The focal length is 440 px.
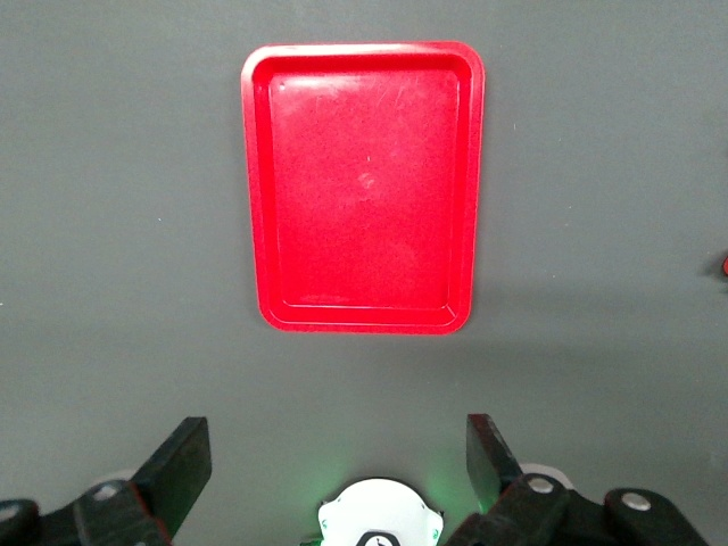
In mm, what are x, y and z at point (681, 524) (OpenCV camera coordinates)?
(65, 51, 90)

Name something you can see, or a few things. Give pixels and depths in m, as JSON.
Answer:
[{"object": "red tray", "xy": [365, 188], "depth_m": 0.533}]

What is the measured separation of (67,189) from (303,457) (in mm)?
488

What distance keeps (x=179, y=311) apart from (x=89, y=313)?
0.132m

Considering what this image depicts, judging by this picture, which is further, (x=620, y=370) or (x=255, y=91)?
(x=620, y=370)

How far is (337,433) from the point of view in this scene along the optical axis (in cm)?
63.8

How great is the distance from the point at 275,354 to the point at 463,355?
0.255 meters

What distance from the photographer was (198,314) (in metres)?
0.599

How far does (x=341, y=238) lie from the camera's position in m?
0.553

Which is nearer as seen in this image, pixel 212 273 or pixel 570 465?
pixel 212 273

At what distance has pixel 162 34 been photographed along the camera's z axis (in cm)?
50.0

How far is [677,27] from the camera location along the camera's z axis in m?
0.463

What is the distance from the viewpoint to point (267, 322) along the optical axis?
564 millimetres

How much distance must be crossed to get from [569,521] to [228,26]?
21.97 inches

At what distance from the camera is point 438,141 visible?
1.679 ft

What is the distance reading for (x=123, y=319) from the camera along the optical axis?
609 millimetres

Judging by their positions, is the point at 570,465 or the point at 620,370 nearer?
the point at 620,370

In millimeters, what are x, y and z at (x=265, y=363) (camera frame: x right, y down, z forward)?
(-142, 119, 613)
